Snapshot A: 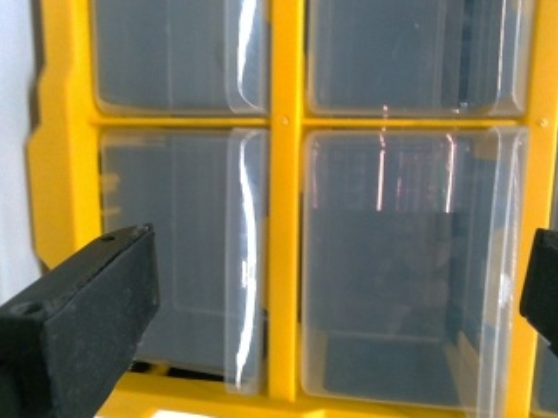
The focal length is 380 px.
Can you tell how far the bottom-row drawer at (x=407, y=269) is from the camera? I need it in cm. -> 15.1 cm
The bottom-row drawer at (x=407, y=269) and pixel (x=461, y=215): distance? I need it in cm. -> 3.0 cm
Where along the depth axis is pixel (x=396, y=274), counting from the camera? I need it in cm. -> 15.2 cm
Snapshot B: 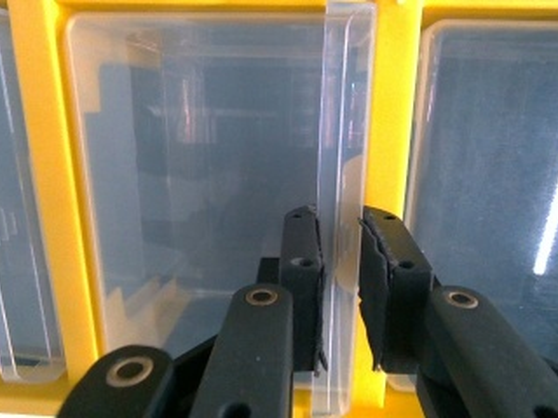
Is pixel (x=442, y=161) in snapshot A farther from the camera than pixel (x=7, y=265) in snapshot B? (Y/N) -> Y
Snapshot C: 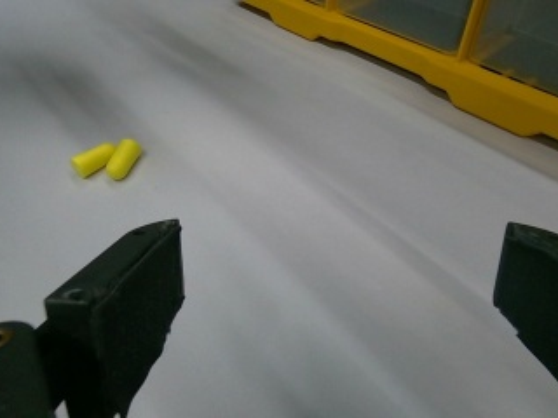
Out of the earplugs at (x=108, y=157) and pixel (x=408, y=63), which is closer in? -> The earplugs at (x=108, y=157)
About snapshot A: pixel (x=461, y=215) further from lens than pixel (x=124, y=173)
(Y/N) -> N
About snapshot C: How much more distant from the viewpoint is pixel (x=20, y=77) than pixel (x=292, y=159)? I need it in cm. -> 8.6 cm
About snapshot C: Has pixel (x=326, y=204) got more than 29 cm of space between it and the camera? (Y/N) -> N
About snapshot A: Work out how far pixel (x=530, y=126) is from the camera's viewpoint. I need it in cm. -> 13.1 cm
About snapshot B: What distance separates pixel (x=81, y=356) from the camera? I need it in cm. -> 10.6 cm
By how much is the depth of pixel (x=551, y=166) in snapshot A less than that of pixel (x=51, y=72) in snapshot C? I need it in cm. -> 18.0 cm
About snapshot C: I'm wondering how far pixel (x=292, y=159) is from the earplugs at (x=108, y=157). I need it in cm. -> 10.5 cm
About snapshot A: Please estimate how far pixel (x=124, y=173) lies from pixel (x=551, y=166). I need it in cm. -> 17.6 cm
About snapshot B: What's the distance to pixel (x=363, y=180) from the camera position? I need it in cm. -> 8.1 cm
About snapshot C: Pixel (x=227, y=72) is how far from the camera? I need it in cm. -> 29.8 cm
